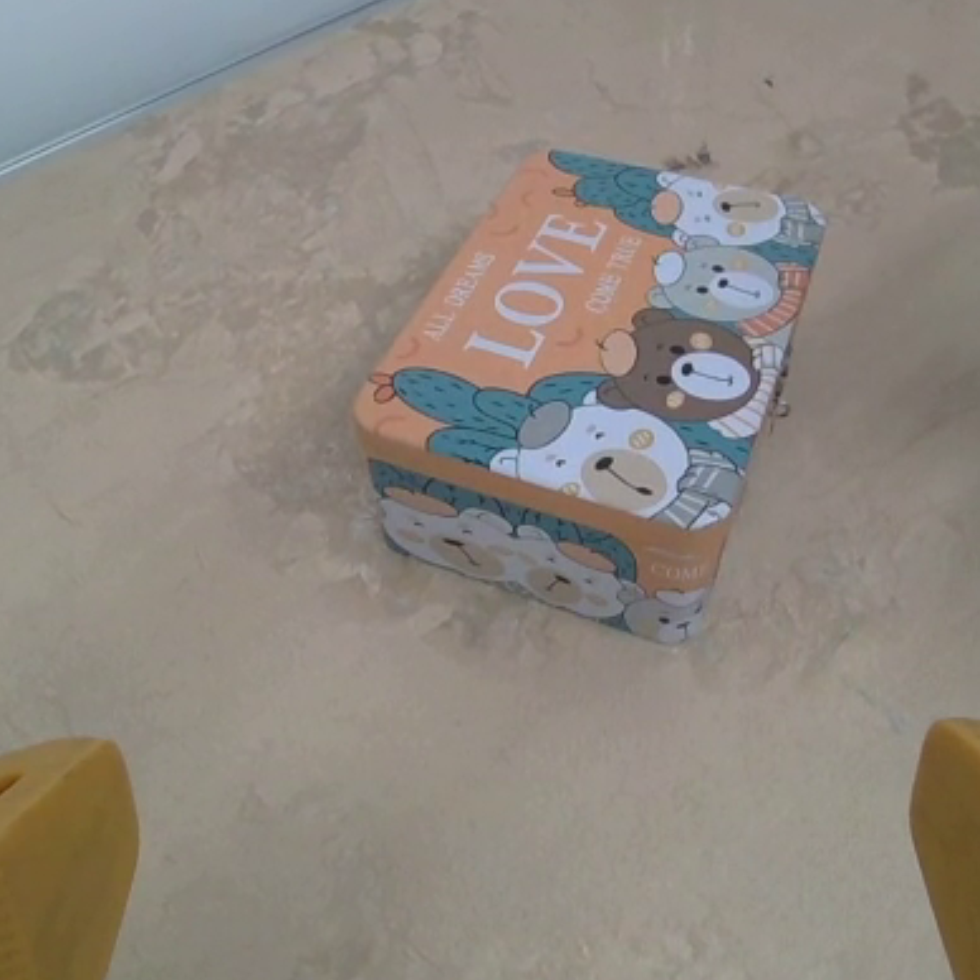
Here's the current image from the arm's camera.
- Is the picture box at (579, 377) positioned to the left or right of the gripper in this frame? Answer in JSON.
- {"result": "right"}
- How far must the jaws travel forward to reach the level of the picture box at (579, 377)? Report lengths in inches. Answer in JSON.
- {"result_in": 9.5}
